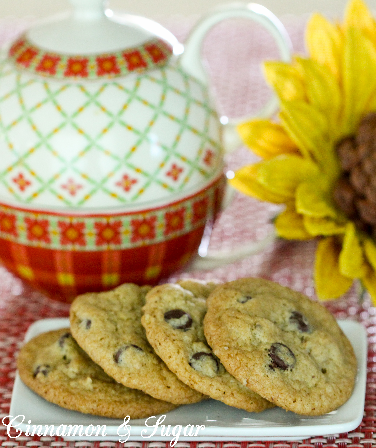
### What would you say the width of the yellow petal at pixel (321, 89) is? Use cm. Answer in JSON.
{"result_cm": 1.7}

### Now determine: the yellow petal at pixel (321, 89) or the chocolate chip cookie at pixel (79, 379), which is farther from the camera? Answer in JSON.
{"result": "yellow petal"}

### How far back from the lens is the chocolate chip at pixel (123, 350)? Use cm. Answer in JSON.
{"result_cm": 40.7}

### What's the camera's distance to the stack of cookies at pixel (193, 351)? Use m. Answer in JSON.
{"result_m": 0.405}

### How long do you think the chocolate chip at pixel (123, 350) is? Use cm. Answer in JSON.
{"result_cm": 1.1}

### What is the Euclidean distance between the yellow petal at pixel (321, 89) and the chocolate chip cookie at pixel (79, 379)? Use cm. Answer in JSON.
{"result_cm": 19.1}

